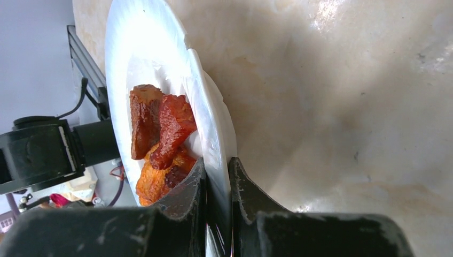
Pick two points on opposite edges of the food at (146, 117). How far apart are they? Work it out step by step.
True size ≈ 5.7 cm
Endpoints: (146, 84), (146, 152)
Size in pixels = 152 − 84 = 68 px
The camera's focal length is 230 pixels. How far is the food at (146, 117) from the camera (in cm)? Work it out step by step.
Distance = focal length × true size ÷ size in pixels = 230 × 5.7 ÷ 68 = 19.3 cm
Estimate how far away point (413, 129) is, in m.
0.092
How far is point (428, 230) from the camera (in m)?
0.097
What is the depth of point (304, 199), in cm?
14.2
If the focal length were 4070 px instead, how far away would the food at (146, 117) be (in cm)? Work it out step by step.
Distance = focal length × true size ÷ size in pixels = 4070 × 5.7 ÷ 68 = 341.2 cm
